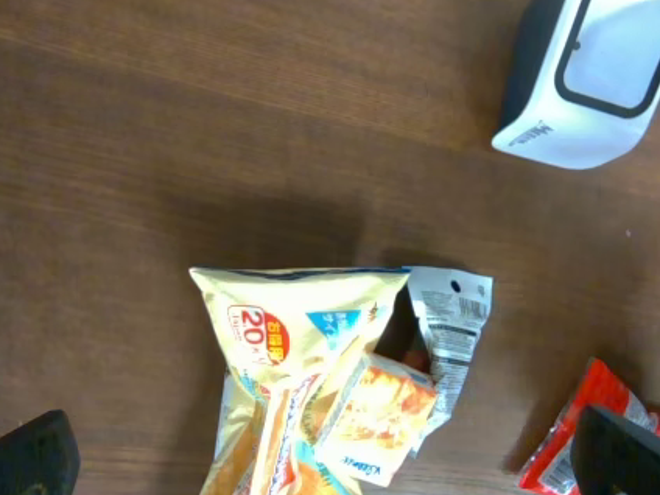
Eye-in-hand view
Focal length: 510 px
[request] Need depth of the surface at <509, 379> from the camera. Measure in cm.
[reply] 38.5 centimetres
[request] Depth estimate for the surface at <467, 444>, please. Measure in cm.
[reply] 37.7 centimetres
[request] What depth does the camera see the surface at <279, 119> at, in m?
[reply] 0.350 metres
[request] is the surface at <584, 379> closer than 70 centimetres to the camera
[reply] yes
